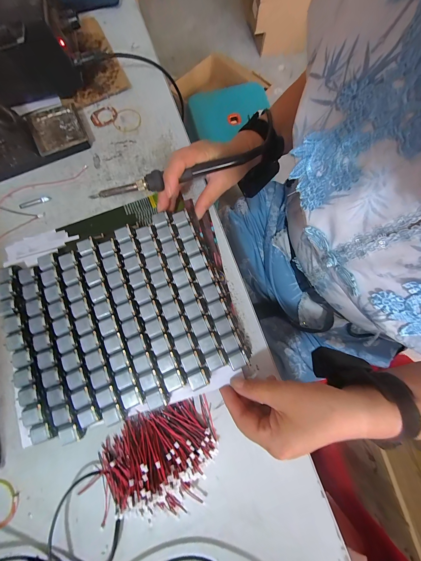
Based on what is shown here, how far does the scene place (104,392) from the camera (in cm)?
24.1

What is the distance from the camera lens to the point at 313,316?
0.376m

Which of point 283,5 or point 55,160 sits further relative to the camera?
point 283,5

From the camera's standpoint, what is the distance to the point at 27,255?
0.973ft

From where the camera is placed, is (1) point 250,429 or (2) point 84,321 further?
(2) point 84,321

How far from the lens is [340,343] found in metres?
0.399

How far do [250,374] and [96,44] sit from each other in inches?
21.82

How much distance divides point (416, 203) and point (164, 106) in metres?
0.361

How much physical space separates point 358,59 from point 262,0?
1493 millimetres

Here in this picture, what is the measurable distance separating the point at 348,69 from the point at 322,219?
4.21 inches

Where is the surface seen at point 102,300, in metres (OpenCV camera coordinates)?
(-0.122, 0.023, 0.260)

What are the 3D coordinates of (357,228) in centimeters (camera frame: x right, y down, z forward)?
(11.5, -4.1, 18.2)

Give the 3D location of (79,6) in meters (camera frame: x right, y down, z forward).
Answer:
(-0.219, -0.460, 0.387)

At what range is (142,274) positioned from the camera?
0.871ft

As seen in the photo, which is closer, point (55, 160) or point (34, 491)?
point (34, 491)

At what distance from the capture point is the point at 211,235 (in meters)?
0.310

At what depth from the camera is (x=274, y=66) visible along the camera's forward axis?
4.226ft

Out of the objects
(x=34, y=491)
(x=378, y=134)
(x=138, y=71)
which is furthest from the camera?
(x=138, y=71)

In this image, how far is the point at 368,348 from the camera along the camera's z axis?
39.1 centimetres

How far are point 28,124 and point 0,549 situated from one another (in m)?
0.509

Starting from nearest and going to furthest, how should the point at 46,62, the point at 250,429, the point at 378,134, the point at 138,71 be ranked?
1. the point at 378,134
2. the point at 250,429
3. the point at 46,62
4. the point at 138,71

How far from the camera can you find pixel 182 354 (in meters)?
0.250

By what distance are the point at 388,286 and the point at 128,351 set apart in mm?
249
